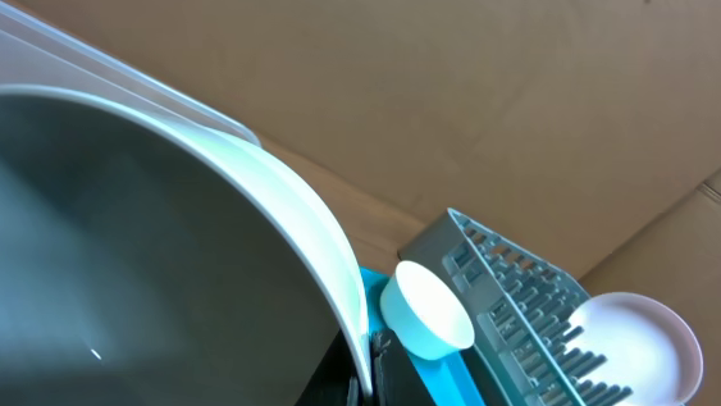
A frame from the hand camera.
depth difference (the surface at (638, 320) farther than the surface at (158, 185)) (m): 0.55
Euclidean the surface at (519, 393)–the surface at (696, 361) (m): 0.36
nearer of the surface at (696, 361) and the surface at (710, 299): surface at (696, 361)
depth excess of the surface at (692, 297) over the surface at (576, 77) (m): 0.27
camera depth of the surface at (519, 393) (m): 0.45
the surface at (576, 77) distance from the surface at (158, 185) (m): 0.77
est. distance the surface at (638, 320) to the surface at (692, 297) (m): 0.47
